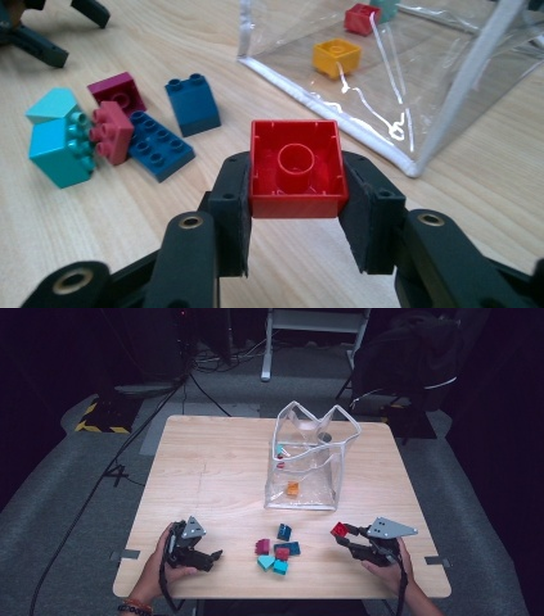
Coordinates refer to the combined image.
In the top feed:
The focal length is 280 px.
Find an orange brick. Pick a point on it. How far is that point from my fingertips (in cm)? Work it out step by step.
Where the fingertips would meet: at (293, 170), depth: about 11.2 cm
Orange brick: at (335, 55), depth: about 24.9 cm
Ahead = object depth - fingertip depth = 24.9 - 11.2 = 13.7 cm
Right of the fingertips: about 4.8 cm
Down from the fingertips: about -9.5 cm
Straight-line distance = sqrt(ahead^2 + right^2 + down^2) = sqrt(13.7^2 + 4.8^2 + (-9.5)^2) = 17.3 cm
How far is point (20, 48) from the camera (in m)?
0.26
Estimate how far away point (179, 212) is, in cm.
17.2
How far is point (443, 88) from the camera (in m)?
0.26
